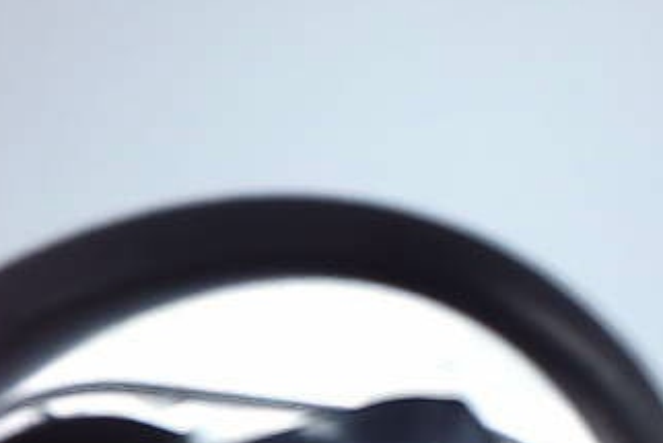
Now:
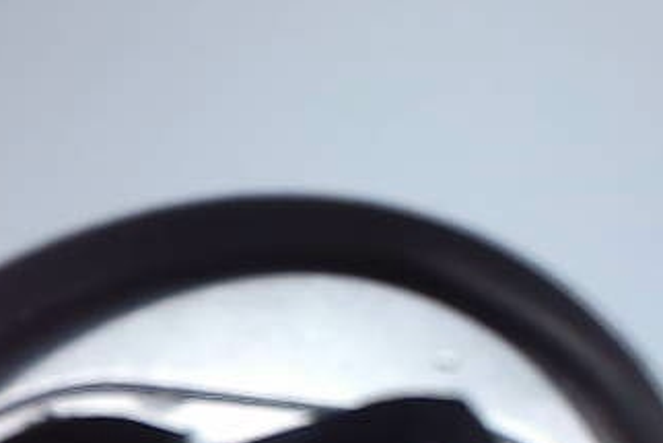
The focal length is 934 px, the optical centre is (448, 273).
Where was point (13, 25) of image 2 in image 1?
[120, 120]
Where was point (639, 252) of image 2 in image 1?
out of view
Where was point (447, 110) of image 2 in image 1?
[517, 215]
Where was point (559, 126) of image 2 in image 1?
[619, 235]
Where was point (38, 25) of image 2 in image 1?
[142, 121]
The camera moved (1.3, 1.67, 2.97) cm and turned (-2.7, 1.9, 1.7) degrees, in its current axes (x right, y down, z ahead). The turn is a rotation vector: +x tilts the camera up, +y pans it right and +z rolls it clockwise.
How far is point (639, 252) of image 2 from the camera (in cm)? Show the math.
In image 1: out of view, so can't triangulate
Depth by eye ≈ 25.9 cm
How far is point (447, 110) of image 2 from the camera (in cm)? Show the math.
In image 1: (517, 215)
Lens distortion: small
With the camera's turn undone = (517, 215) rotated by (2.7, -1.9, -1.7) degrees = (484, 169)
Shift in y = 169 - 110 = 59 px
Pixels from centre = 169 - 273 = -104 px
Depth = (focal length · move down - pixels from centre · move ahead) / shift = (934 · 1.67 - (-104) · 2.97) / 59 = (1559.78 - (-308.88)) / 59 = 1868.66 / 59 = 31.7 cm
